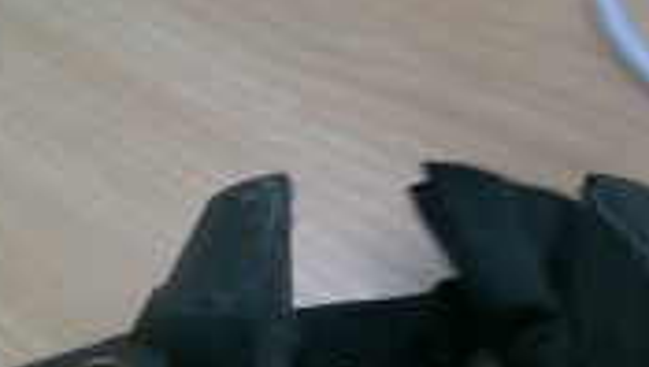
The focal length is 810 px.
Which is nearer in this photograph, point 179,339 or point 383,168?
point 179,339

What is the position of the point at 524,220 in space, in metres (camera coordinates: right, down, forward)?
(0.037, 0.007, 0.145)

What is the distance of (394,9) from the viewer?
226 mm

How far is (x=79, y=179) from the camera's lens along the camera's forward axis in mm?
205

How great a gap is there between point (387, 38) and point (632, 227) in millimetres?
141

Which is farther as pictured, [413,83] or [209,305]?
[413,83]

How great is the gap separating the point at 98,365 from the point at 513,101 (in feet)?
0.478

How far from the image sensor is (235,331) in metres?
0.071

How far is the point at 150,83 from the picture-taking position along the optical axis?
0.224 meters

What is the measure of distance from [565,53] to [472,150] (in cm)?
3.9

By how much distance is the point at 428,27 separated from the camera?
8.59 inches

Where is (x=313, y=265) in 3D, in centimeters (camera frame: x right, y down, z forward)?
(-0.2, 1.8, 17.5)

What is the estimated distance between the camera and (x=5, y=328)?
17.9 centimetres

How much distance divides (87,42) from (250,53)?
0.171 feet

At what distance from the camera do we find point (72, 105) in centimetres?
22.4

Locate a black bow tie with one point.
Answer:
(517,313)

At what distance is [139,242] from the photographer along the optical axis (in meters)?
0.188

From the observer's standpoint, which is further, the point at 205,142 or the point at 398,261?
the point at 205,142
